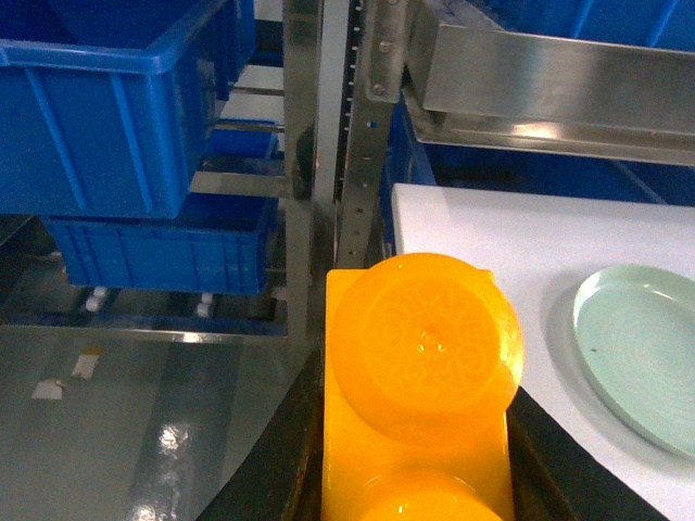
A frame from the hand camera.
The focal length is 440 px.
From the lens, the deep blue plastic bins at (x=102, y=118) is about 38.9 cm away.
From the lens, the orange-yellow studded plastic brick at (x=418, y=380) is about 6.4 cm away.
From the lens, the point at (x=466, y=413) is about 6.3 cm away.
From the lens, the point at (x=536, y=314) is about 39.2 cm away.
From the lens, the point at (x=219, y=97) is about 66.5 cm away.
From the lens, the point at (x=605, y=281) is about 42.0 cm away.
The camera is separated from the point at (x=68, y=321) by 86.5 cm.
